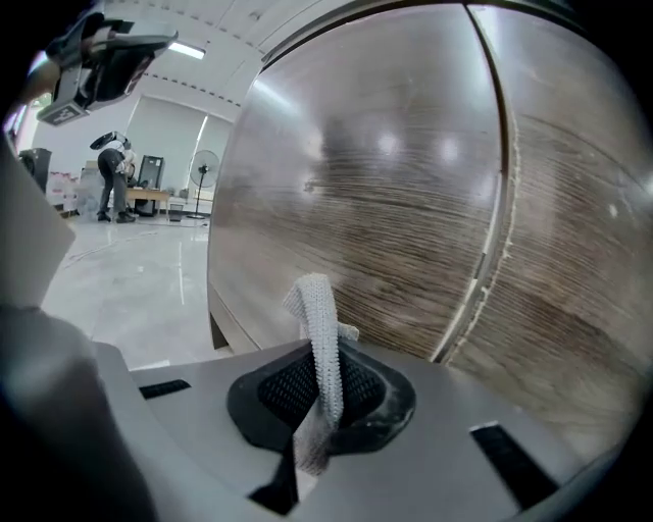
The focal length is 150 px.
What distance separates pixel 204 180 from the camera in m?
2.473

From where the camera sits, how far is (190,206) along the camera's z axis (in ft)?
8.756

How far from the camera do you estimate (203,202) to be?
291.4 cm

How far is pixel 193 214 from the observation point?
2.742 meters

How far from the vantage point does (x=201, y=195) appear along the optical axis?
2.977m

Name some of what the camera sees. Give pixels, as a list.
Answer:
- small white knitted cloth (318, 311)

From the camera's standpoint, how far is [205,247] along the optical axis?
1.101 m

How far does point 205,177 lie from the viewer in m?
2.460
